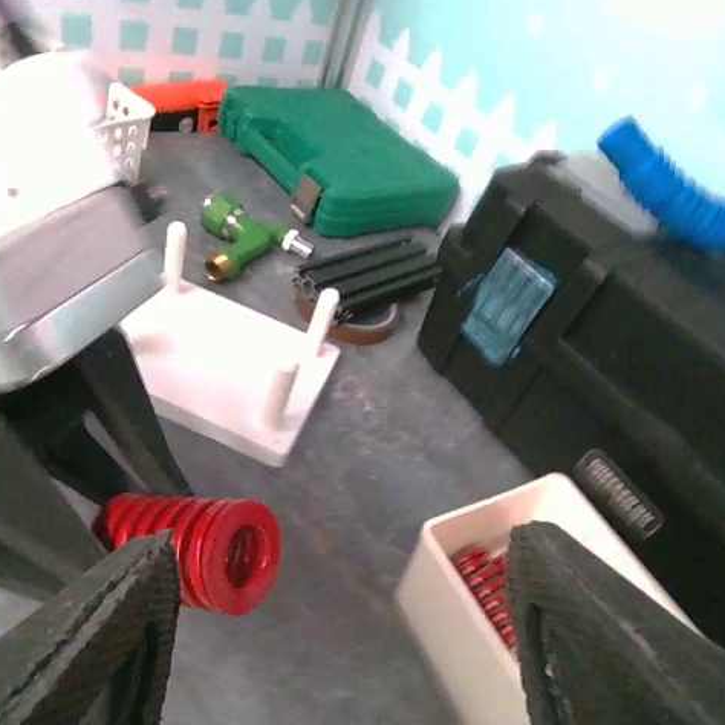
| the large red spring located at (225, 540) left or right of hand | Left |
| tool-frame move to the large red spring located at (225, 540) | 0.026 m left; 0.038 m down; 0.043 m forward |
